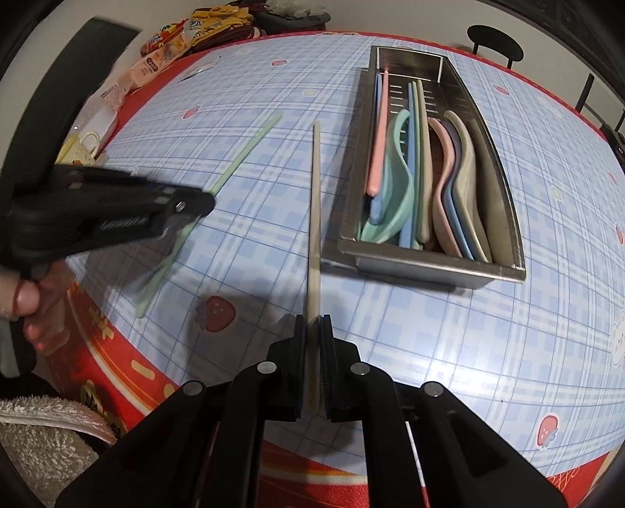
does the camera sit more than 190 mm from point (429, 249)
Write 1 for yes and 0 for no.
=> 0
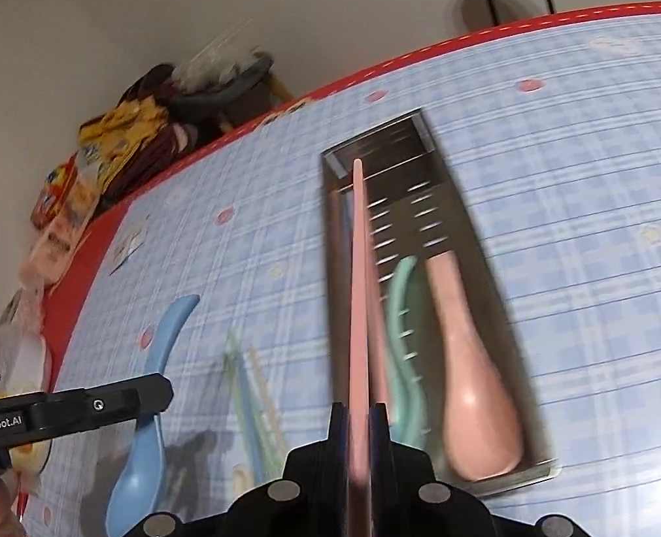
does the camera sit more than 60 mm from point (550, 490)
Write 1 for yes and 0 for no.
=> 1
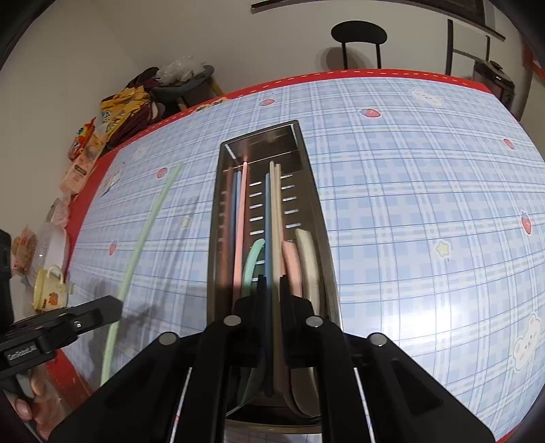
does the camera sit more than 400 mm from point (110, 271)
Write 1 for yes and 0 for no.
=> 0
